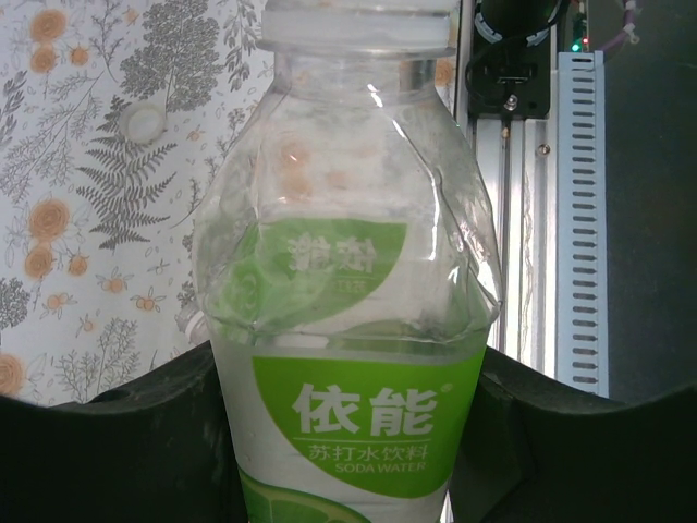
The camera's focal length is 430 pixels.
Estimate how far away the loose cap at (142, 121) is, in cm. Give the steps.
Real span ≈ 4.5 cm
Edges: (135, 144), (149, 101)
Span in pixels = √((149 − 135)² + (144 − 101)²) = 45 px
Distance = focal length × real span ÷ span in pixels = 430 × 4.5 ÷ 45 = 43.0 cm
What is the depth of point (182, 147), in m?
0.405
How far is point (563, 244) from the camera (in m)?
0.358
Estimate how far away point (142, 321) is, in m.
0.375
